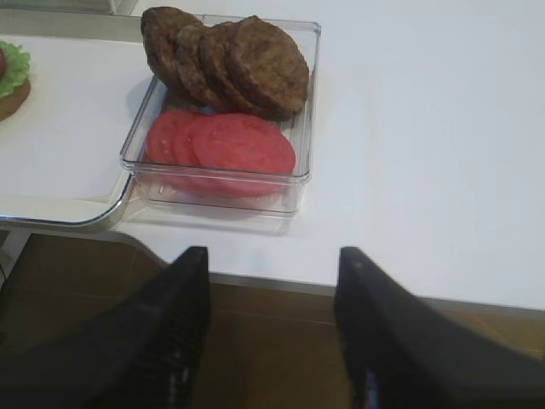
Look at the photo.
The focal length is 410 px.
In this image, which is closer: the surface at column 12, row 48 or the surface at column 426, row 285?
The surface at column 426, row 285 is closest.
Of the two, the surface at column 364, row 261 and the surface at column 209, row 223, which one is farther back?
The surface at column 209, row 223 sits farther back.
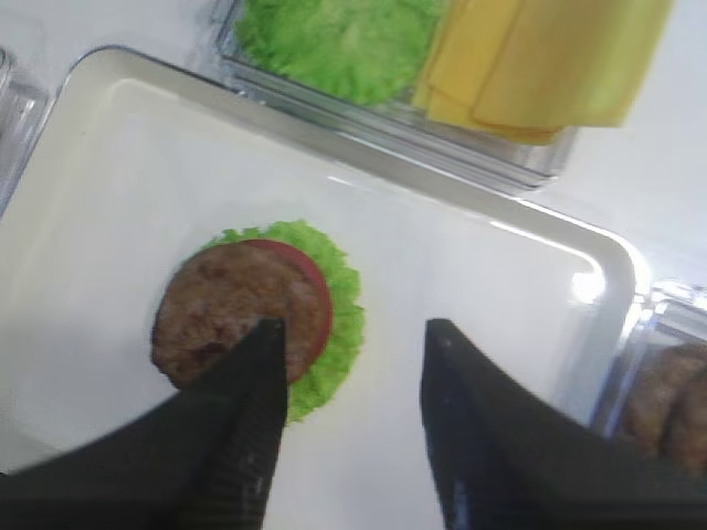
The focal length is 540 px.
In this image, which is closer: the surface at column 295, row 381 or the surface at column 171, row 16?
The surface at column 295, row 381 is closest.
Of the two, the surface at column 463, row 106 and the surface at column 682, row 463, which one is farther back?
The surface at column 463, row 106 sits farther back.
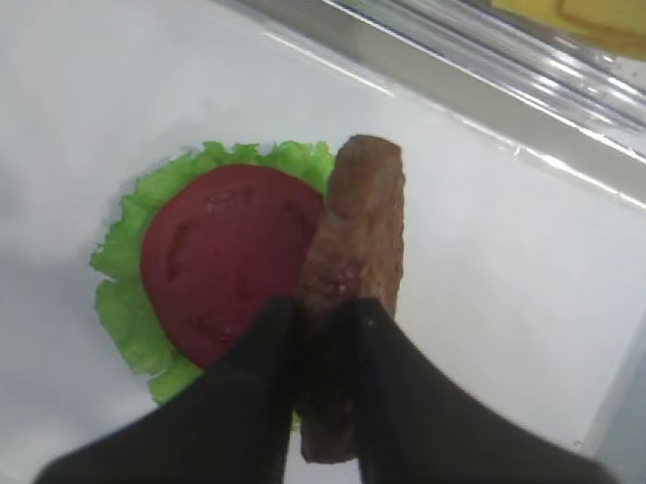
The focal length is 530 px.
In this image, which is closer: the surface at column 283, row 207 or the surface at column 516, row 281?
The surface at column 283, row 207 is closest.
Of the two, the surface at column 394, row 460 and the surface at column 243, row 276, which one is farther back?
The surface at column 243, row 276 sits farther back.
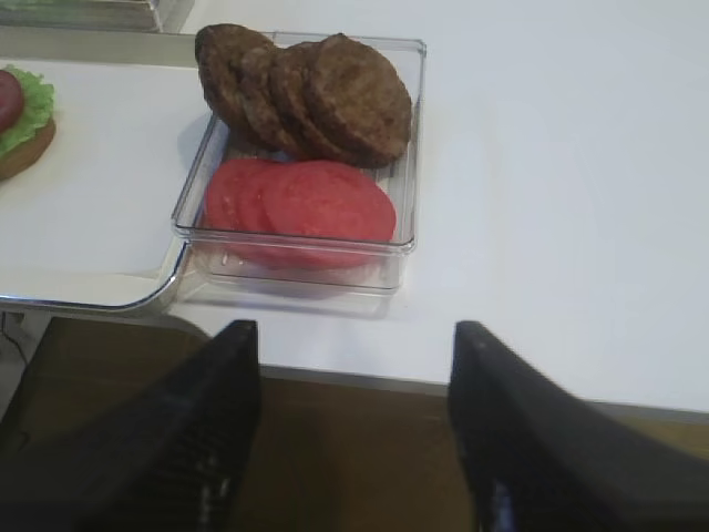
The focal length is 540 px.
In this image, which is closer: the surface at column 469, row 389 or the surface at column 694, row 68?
The surface at column 469, row 389 is closest.
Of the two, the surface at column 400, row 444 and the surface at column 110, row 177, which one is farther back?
The surface at column 400, row 444 sits farther back.
